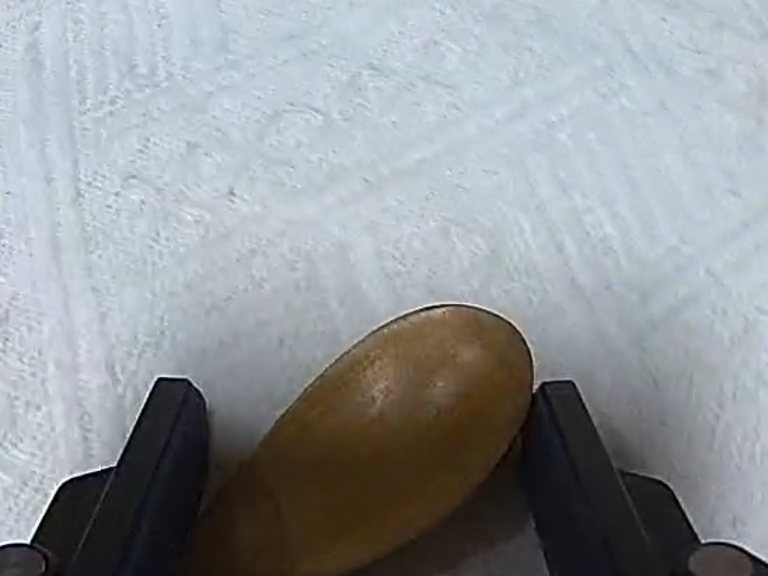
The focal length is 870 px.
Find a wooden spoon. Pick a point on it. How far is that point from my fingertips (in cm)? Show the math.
Where the fingertips would meet: at (373, 414), depth ≈ 12.9 cm
Wooden spoon: at (381, 444), depth ≈ 10.6 cm
Forward = object depth - fingertip depth = 10.6 - 12.9 = -2.3 cm
Right of the fingertips ≈ 0.1 cm
Down from the fingertips ≈ -0.3 cm
Total distance = sqrt(forward^2 + right^2 + down^2) = sqrt((-2.3)^2 + 0.1^2 + (-0.3)^2) = 2.3 cm
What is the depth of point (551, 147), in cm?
15.2
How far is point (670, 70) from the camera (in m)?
0.163
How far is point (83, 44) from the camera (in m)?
0.167
